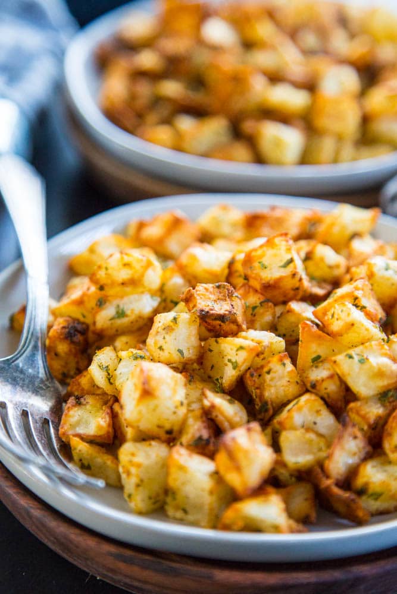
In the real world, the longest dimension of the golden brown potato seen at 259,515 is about 2.3 cm.
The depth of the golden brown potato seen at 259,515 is 30.2 cm.
